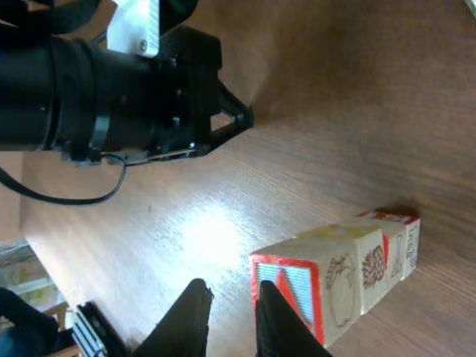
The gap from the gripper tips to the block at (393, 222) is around 5in.
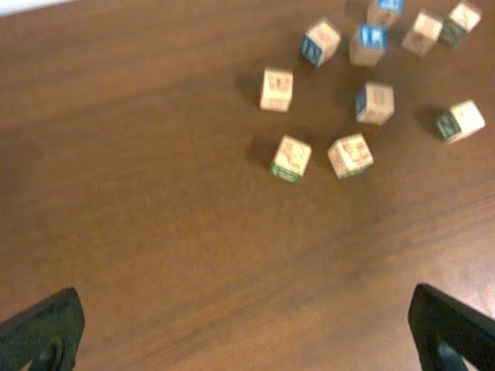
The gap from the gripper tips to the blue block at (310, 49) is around 14in.
